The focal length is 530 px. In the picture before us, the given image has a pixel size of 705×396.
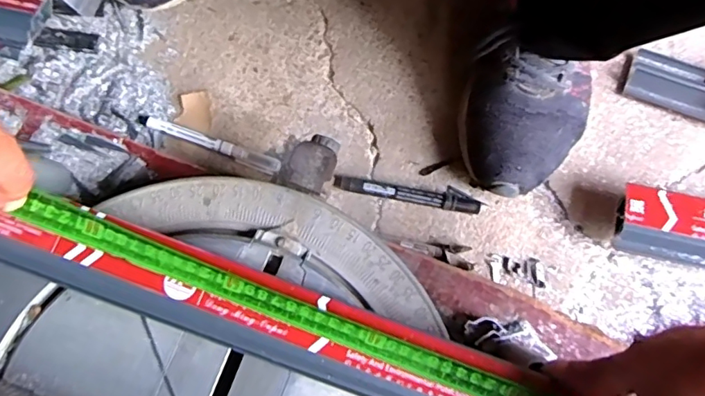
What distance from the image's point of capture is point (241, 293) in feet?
1.155

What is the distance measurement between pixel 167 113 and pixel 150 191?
0.130 meters

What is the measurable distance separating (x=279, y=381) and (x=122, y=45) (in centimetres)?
35.8

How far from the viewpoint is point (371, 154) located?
1.660 ft

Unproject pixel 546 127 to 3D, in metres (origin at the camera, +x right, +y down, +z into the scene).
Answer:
(0.170, -0.062, 0.463)

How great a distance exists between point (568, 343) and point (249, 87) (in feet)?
1.211

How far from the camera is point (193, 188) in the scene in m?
0.404

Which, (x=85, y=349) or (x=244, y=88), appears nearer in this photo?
(x=85, y=349)

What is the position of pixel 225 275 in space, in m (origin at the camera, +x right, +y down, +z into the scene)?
(-0.084, 0.051, 0.351)

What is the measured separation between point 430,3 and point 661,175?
277 mm

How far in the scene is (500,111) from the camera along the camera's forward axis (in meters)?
0.461

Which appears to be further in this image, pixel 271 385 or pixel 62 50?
pixel 62 50

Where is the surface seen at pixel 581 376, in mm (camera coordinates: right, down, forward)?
(147, 114, 339)

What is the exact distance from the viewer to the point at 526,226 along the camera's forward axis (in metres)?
0.493

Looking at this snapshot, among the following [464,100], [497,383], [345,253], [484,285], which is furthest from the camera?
[464,100]

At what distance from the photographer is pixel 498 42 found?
44.1cm

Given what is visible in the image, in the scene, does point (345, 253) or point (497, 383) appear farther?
point (345, 253)

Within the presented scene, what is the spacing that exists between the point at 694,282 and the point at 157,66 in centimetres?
54.7

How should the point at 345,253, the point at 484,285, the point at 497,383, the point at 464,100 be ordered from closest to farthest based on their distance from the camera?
1. the point at 497,383
2. the point at 345,253
3. the point at 484,285
4. the point at 464,100

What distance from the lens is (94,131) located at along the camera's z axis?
18.36 inches

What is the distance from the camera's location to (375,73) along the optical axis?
1.700 feet

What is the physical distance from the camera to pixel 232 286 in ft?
1.154

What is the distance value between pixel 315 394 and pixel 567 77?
33.3 cm
